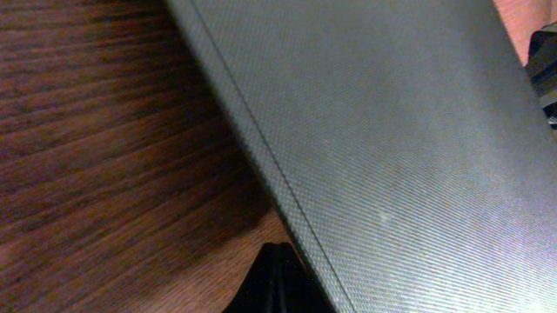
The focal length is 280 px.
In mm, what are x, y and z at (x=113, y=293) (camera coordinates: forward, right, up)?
(77, -46, -38)

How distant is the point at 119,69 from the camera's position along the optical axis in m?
0.073

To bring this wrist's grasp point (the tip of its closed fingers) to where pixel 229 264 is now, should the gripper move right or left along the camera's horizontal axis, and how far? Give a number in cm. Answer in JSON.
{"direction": "left", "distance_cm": 1.7}

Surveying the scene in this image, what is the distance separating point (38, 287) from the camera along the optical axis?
66mm

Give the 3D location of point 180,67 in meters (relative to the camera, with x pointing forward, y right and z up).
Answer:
(0.084, -0.029, 0.027)

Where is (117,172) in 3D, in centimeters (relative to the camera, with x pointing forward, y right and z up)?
(7.5, -4.3, -0.4)

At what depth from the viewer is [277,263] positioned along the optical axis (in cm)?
7.5

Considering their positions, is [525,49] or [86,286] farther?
[525,49]

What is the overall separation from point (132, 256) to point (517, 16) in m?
0.530

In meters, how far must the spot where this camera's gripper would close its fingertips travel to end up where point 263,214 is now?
0.021

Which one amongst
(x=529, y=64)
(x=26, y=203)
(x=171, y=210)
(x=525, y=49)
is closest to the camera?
(x=26, y=203)

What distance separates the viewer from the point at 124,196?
0.077 metres

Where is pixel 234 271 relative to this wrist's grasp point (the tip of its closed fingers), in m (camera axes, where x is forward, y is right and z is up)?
(0.010, -0.016, -0.009)

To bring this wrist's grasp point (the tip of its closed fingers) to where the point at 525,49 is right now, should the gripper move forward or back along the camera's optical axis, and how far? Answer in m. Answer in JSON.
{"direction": "forward", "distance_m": 0.354}

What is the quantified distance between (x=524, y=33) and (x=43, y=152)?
1.960 feet

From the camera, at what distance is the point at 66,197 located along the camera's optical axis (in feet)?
0.223

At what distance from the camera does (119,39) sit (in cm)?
7.2

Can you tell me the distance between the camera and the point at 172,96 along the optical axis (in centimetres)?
8.3

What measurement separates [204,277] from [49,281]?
0.043 metres

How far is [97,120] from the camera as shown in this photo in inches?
2.78

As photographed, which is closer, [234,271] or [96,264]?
[96,264]

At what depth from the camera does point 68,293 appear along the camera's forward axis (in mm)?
70

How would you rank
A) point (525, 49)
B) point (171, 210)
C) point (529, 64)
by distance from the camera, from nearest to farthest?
point (171, 210)
point (529, 64)
point (525, 49)

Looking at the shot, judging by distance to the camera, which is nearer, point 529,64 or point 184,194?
point 184,194

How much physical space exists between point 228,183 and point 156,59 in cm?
4.5

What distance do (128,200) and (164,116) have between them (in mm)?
26
